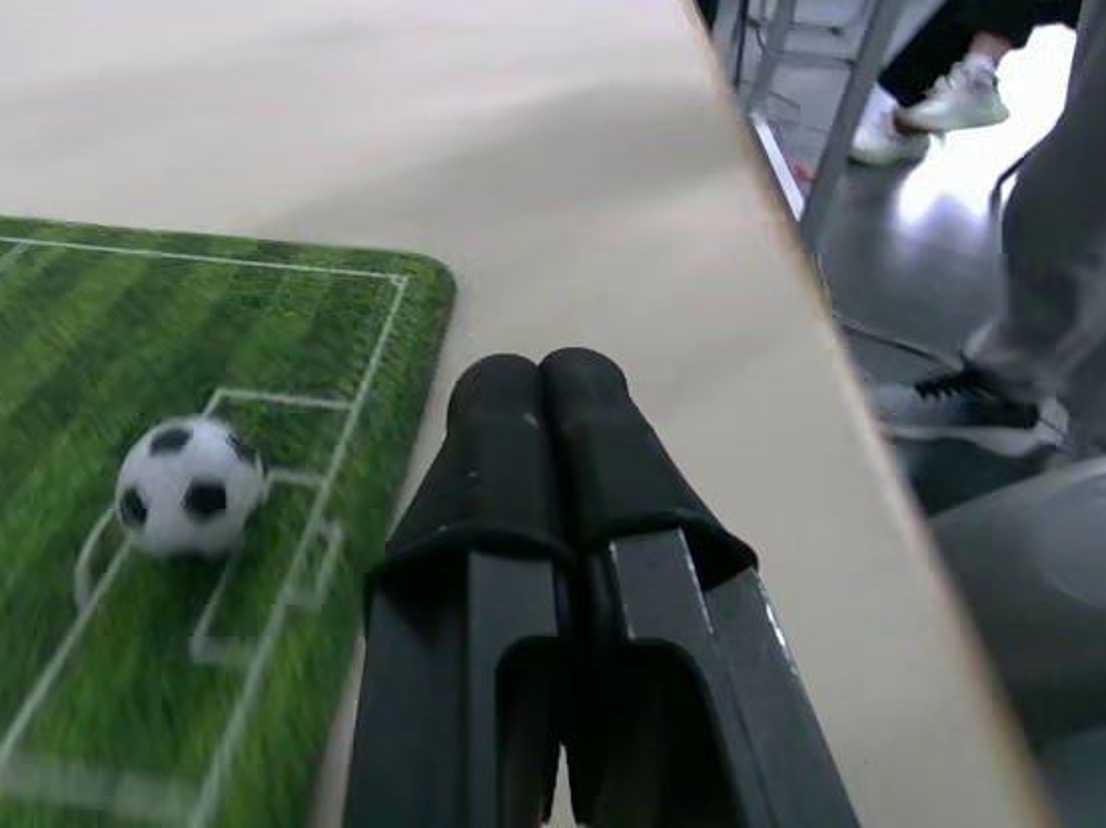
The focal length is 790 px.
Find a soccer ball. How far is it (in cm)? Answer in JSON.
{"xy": [190, 479], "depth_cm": 12.9}
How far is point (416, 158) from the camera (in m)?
0.264
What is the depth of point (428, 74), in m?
0.326
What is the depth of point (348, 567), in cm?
13.1
